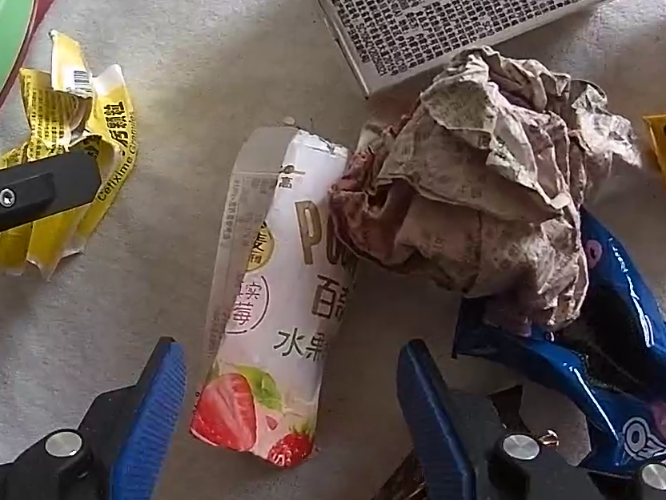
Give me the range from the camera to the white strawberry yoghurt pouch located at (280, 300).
In camera coordinates, the white strawberry yoghurt pouch located at (280, 300) has a depth of 121 mm.
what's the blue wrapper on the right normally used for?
It's normally used to package snacks and keep them fresh.
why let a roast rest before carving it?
Resting lets the juices settle back into the meat so it stays moist when sliced.
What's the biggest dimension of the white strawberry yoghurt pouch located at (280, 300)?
The real-world length of the white strawberry yoghurt pouch located at (280, 300) comes to approximately 85 mm.
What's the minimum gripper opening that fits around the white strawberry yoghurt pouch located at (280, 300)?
To grasp the white strawberry yoghurt pouch located at (280, 300), the gripper must open about 38 mm.
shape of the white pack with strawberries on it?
Long, flattened rectangle
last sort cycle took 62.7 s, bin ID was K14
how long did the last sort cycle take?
62.7 s
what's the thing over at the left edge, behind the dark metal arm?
It's a crumpled yellow wrapper with black printing.
